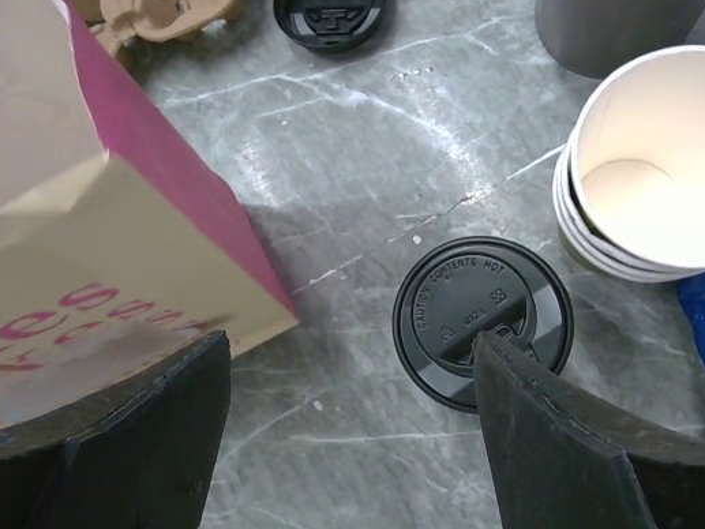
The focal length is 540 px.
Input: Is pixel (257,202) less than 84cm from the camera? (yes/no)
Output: yes
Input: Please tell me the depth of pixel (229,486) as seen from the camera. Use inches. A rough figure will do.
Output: I'd estimate 16in.
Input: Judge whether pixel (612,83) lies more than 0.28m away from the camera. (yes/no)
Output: no
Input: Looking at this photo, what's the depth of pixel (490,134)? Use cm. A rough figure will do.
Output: Maybe 38cm.
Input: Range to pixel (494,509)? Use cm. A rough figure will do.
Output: Looks like 36cm.
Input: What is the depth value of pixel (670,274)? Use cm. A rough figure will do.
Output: Maybe 22cm.
